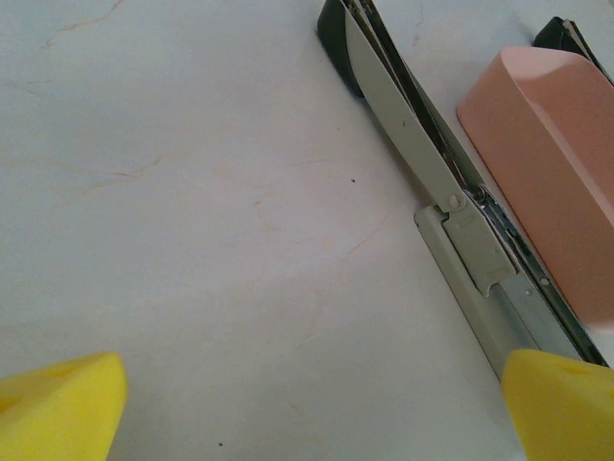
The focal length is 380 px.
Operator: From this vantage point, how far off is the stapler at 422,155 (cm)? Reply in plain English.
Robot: In camera coordinates, the stapler at 422,155 has a depth of 18.5 cm.
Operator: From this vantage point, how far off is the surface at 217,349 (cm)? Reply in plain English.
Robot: In camera coordinates, the surface at 217,349 has a depth of 12.5 cm.
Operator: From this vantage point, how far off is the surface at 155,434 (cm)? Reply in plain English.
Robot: In camera coordinates, the surface at 155,434 has a depth of 10.8 cm.
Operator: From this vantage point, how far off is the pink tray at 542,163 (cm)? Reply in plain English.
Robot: In camera coordinates, the pink tray at 542,163 has a depth of 20.7 cm.
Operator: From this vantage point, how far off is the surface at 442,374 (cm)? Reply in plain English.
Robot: In camera coordinates, the surface at 442,374 has a depth of 15.8 cm.
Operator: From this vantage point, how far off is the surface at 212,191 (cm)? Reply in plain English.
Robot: In camera coordinates, the surface at 212,191 has a depth of 15.0 cm.
